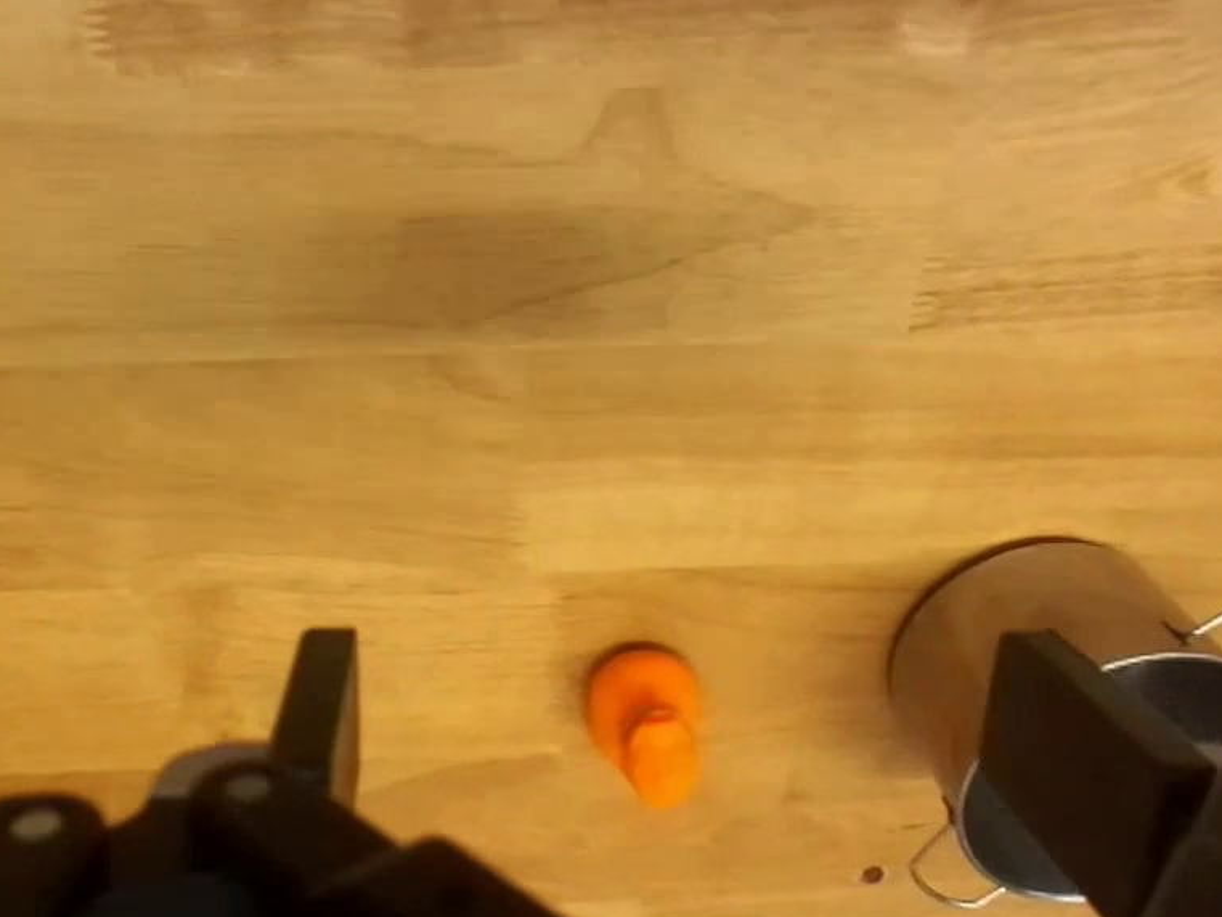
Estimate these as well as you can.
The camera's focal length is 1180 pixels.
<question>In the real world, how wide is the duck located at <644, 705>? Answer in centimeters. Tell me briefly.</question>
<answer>For the duck located at <644, 705>, the width is 3.8 cm.</answer>
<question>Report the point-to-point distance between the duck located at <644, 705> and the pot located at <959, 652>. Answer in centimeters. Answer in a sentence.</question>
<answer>Measured in 3D, the distance from the duck located at <644, 705> to the pot located at <959, 652> is 9.5 cm.</answer>
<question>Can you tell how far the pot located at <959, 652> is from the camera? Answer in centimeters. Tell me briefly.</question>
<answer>The pot located at <959, 652> sits 35.1 cm from the camera.</answer>
